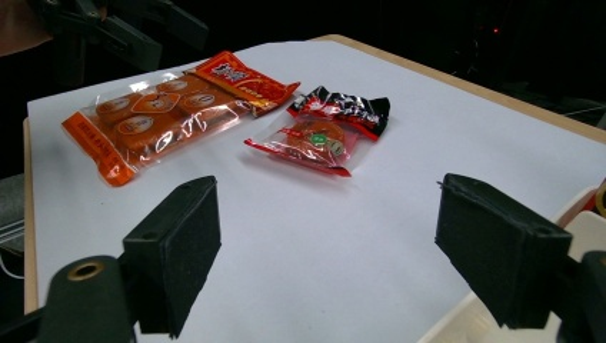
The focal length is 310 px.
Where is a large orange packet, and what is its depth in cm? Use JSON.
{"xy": [137, 125], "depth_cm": 34.0}
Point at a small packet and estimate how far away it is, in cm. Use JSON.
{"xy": [312, 136], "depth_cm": 31.6}
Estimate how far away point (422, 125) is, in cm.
36.6
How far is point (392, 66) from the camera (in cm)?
50.0
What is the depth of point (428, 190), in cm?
28.3
